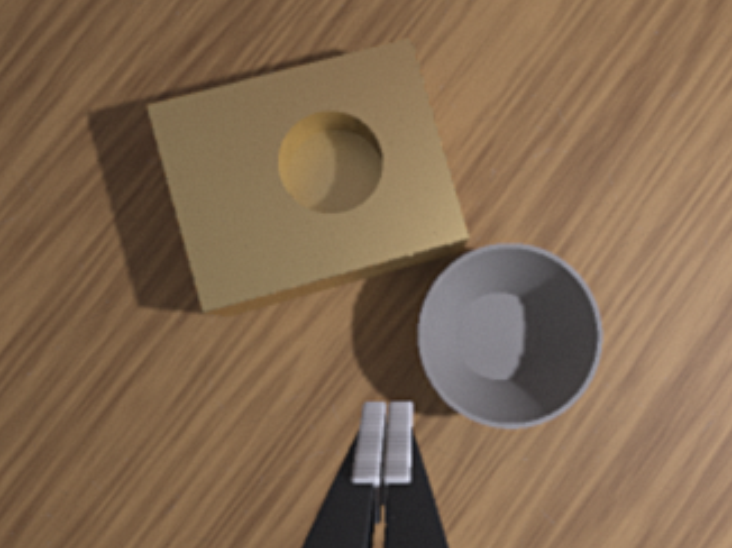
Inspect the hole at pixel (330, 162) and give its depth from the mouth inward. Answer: approx. 1 inch
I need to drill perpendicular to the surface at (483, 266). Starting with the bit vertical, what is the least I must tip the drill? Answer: approx. 65 deg
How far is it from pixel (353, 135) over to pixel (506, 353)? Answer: approx. 6 inches
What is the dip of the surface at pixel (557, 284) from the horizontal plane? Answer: approx. 65 deg
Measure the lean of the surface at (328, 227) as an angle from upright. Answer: approx. 90 deg
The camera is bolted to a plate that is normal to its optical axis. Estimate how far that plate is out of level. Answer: approx. 7 deg
